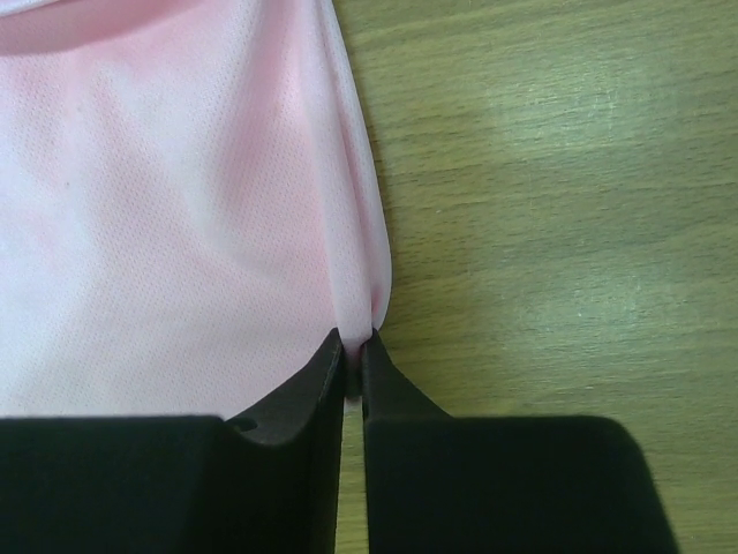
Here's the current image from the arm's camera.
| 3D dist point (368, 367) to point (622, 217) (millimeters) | 87 |
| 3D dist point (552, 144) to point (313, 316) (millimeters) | 88 |
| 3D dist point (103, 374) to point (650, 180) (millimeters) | 188 |
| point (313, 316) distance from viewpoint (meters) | 0.14 |
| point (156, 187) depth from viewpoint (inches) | 6 |
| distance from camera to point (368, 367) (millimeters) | 108 |
